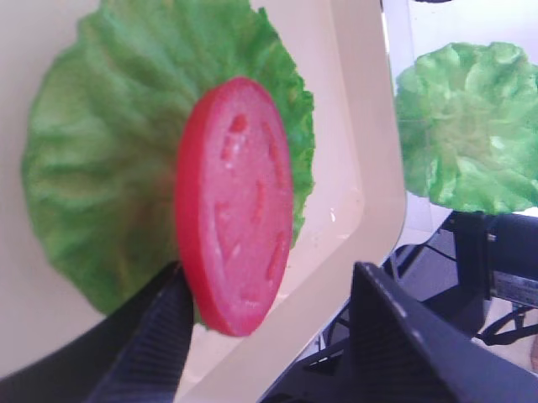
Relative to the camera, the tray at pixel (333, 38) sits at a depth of 22.1 centimetres.
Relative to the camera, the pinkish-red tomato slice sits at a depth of 11.3 centimetres.
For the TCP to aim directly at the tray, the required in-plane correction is 3.4 centimetres right and 6.2 centimetres up.
